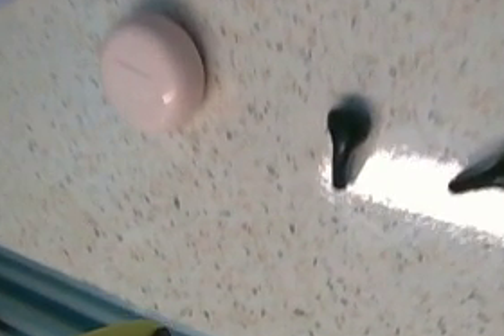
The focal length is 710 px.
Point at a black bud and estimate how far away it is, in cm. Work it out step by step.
Pixel: (346, 133)
Endpoints: (350, 96), (350, 184)
Apparent size = 184 - 96 = 88 px
Actual size ≈ 3.3 cm
Distance from the camera = focal length * actual size / apparent size = 710 * 3.3 / 88 = 26.6 cm
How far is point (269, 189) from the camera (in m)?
0.284
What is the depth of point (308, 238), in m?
0.279
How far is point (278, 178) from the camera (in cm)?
28.0
